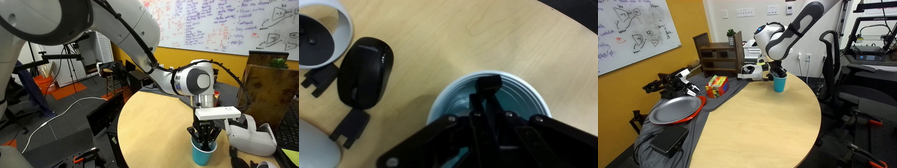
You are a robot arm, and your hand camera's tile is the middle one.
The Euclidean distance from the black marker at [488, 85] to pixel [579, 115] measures 0.203 m.
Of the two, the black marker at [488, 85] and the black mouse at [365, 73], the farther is the black mouse.
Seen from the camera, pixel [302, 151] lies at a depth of 0.180 m.
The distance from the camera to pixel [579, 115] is 0.260 m.
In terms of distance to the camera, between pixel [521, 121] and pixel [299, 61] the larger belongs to pixel [299, 61].
